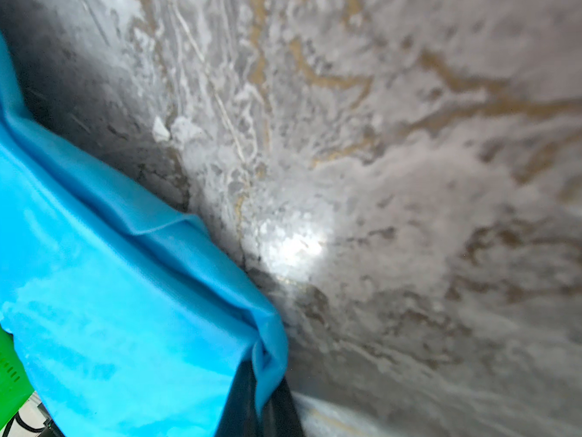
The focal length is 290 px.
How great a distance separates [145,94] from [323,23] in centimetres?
4.7

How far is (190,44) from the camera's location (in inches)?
2.31

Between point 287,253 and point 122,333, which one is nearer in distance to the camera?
point 287,253

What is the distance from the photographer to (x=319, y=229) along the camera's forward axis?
6.6 cm

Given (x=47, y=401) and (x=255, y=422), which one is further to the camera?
(x=47, y=401)

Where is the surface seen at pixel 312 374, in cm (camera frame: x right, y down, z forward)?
(0.6, 4.4, 9.0)

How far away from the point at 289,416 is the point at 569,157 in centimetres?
7.3

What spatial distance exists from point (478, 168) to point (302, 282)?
0.044 m

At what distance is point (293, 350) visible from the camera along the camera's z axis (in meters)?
0.089

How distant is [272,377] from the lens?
3.08 inches

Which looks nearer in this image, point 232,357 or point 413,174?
point 413,174

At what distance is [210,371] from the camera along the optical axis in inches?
3.60

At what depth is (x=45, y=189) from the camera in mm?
72

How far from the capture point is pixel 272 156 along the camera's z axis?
0.062 metres

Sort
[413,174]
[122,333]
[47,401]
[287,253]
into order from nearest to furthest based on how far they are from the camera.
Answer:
[413,174] < [287,253] < [122,333] < [47,401]

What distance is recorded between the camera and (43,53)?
3.04 inches

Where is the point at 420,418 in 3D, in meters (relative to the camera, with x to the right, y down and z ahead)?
(0.033, 0.048, 0.078)

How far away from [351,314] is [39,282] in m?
0.113

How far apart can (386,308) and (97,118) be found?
0.092 metres

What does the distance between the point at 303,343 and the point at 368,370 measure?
0.018 m

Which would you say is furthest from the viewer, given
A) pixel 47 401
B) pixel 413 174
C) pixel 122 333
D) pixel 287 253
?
pixel 47 401

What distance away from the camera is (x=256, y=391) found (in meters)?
0.077

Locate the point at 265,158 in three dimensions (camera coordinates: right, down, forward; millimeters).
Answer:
(-6, -12, 63)
